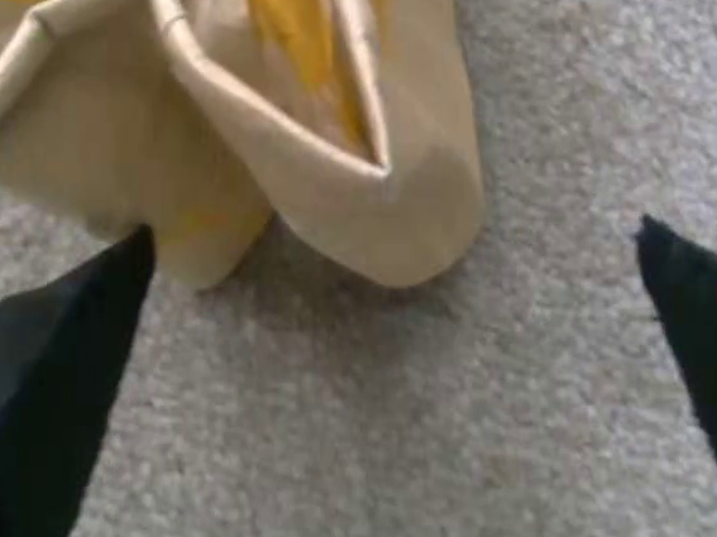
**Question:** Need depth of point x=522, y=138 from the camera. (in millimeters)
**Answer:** 164 mm

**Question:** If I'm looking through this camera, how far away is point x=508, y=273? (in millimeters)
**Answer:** 155 mm

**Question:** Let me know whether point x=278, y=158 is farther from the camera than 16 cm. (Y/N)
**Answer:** N

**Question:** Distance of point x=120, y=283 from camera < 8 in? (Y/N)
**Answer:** Y

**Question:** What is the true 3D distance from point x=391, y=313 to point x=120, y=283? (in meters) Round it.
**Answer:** 0.06 m

